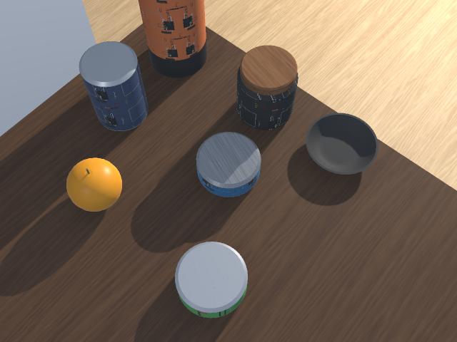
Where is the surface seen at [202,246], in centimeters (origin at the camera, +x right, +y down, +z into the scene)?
(-3.1, 9.0, 61.8)

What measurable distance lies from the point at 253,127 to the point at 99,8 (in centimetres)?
143.0

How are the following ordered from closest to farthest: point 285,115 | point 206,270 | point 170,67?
point 206,270, point 285,115, point 170,67

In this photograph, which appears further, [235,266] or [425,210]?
[425,210]

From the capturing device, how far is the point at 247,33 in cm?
188.6

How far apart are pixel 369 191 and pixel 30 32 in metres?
0.76

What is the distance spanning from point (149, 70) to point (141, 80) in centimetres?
10.6

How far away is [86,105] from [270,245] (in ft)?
1.11

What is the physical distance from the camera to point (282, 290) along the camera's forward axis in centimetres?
62.8

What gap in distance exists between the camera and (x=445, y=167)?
5.330 feet

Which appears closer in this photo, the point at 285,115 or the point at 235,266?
the point at 235,266

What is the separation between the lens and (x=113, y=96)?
0.66 metres

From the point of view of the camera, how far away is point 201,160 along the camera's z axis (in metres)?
0.67

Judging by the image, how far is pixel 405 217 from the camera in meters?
0.67

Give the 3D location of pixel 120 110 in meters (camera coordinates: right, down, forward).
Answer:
(-0.144, -0.080, 0.689)

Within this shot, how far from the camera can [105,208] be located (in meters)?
0.65

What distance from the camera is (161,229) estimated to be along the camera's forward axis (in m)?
0.67
